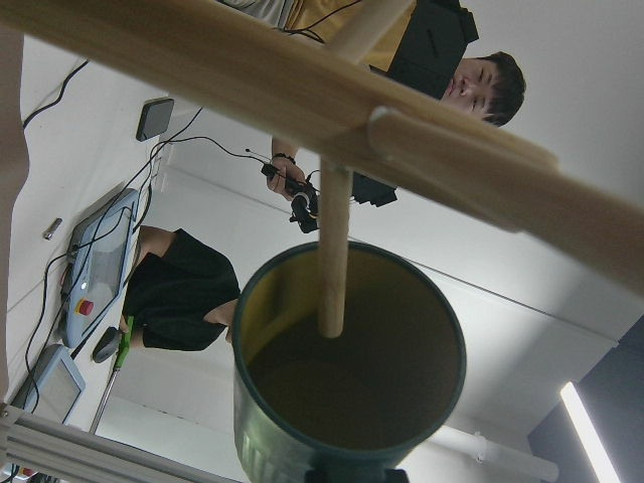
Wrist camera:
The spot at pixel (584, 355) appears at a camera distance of two hundred ninety-one centimetres.
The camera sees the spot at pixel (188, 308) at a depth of one hundred sixty-nine centimetres.
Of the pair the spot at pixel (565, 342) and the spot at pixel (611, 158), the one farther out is the spot at pixel (565, 342).
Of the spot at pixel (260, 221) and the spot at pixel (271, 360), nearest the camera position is the spot at pixel (271, 360).
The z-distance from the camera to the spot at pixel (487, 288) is two hundred seventy-one centimetres.
